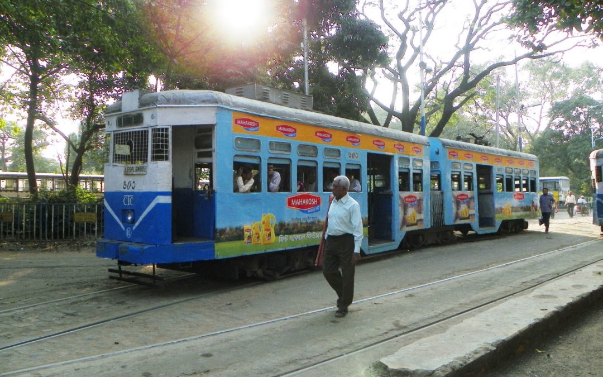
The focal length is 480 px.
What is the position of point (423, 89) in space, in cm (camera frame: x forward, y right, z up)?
(2231, 568, 460)

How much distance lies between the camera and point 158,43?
47.9 feet

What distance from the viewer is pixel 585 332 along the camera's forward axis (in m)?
5.59

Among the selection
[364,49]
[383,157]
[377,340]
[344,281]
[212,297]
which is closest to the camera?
[377,340]

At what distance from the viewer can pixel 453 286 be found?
8.05 meters

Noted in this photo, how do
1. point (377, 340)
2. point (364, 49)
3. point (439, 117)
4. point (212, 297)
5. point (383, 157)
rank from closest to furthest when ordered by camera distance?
1. point (377, 340)
2. point (212, 297)
3. point (383, 157)
4. point (364, 49)
5. point (439, 117)

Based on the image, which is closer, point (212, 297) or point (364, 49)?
point (212, 297)

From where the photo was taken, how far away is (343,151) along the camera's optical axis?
1034cm

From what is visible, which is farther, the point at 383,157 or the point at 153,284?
the point at 383,157

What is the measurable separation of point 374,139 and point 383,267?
307 cm

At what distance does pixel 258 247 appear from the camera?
8.28 m

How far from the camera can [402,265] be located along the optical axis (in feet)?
34.9

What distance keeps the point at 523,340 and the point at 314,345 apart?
6.96 ft

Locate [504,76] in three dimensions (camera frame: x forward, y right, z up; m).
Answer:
(47.38, 20.08, 11.05)

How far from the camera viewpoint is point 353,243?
20.0 feet

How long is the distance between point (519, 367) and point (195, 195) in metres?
5.62

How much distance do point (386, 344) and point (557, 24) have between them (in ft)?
19.7

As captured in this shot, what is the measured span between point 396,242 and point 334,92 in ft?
34.9

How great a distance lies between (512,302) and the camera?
612cm

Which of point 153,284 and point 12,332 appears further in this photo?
point 153,284

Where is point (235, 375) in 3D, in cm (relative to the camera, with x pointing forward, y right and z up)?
(420, -57, -163)

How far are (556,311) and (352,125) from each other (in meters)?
6.05

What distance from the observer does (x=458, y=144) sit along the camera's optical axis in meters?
14.7
